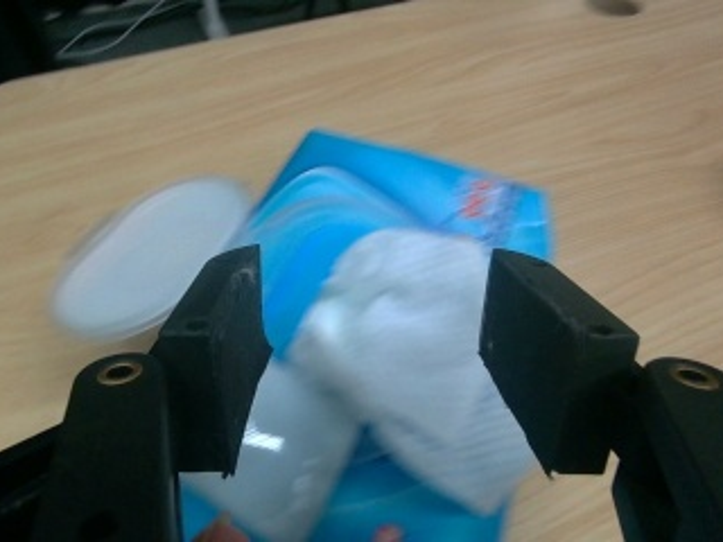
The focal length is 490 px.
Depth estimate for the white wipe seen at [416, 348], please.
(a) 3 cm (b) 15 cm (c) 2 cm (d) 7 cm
b

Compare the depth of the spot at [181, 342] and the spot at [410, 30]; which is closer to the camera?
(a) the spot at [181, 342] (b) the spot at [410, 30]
a

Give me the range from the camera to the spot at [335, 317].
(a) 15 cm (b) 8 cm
a

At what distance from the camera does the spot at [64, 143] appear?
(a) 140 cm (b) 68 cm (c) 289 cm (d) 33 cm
d

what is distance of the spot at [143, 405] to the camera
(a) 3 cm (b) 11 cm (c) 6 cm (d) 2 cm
c

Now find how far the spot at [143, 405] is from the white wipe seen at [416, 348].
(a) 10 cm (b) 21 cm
a

